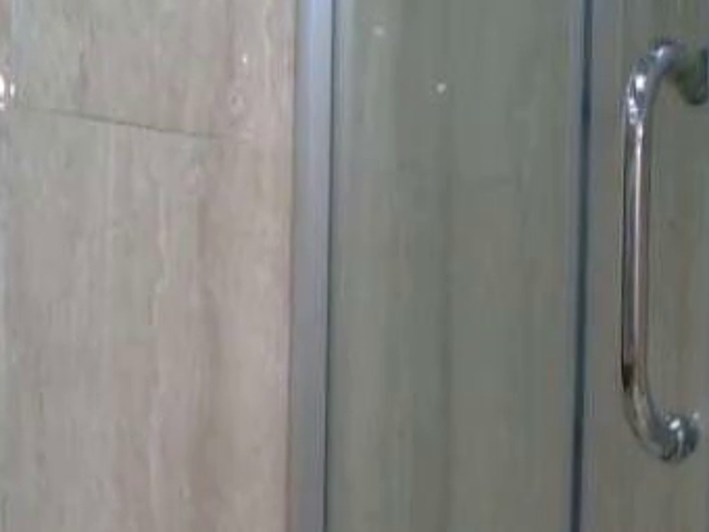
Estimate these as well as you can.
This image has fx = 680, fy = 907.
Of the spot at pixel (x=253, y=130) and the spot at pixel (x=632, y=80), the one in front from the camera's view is the spot at pixel (x=632, y=80).
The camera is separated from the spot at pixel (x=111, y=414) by 63 centimeters.
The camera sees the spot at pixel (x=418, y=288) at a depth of 56 centimeters.
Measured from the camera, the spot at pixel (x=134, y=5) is 66 centimeters away.
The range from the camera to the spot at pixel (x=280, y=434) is 69 centimeters.
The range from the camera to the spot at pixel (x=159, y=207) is 66 centimeters.
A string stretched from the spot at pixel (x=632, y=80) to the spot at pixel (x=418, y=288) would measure 25 centimeters.
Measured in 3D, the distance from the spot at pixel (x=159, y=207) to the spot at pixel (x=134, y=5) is 14 centimeters.
